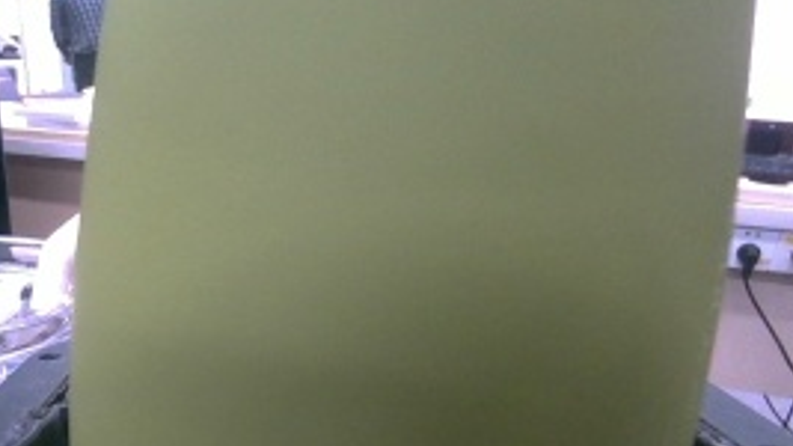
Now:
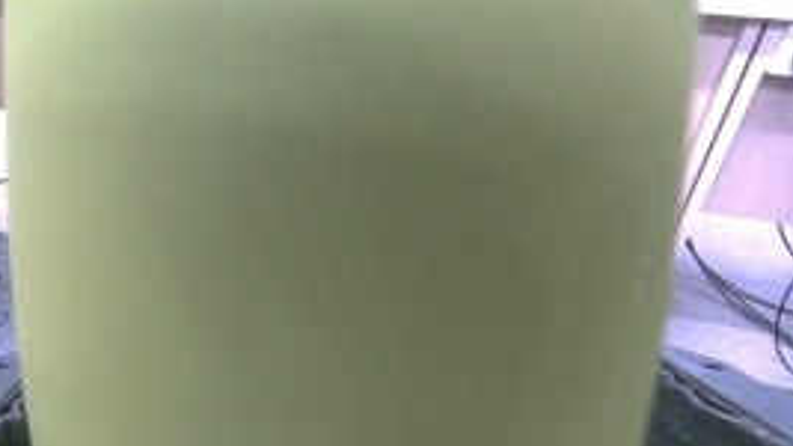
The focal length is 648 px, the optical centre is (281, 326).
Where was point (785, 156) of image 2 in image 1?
[745, 334]
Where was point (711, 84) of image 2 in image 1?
hidden
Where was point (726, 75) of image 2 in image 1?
hidden
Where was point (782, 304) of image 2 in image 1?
out of view
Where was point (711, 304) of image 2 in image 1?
out of view
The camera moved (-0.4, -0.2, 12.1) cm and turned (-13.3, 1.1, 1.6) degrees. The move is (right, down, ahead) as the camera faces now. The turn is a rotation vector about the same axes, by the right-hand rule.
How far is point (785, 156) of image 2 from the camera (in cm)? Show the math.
Same point in image 1: (745, 334)
Lens distortion: small
Corrected for the turn = (745, 334) rotated by (13.3, -1.1, -1.6) degrees = (736, 169)
Shift in x = 736 - 785 = -49 px
Pixels from centre = 736 - 281 = 455 px
Depth = (focal length * move right - pixels from centre * move ahead) / shift = (648 * (-0.4) - 455 * 12.1) / (-49) = (-259.2 - 5505.5) / (-49) = -5764.7 / (-49) = 117.6 cm
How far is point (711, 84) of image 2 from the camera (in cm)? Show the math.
Same point in image 1: hidden, so can't triangulate
Depth by eye ≈ 113.9 cm
